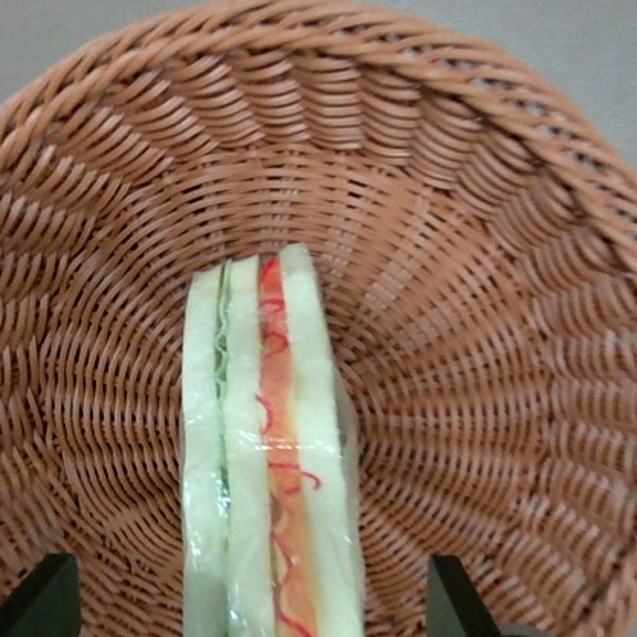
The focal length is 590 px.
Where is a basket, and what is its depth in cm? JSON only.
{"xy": [527, 307], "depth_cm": 23.5}
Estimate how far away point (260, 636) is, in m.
0.159
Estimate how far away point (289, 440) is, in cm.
18.0
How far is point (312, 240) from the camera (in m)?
0.232
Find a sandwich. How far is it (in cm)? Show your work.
Position in the image: (268, 503)
Edge pixels: (182, 489), (354, 488)
Apparent span = √((354 − 182)² + (489 − 488)²) = 172 px
Physical span ≈ 5.3 cm
Distance = focal length × physical span ÷ apparent span = 590 × 5.3 ÷ 172 = 18.2 cm
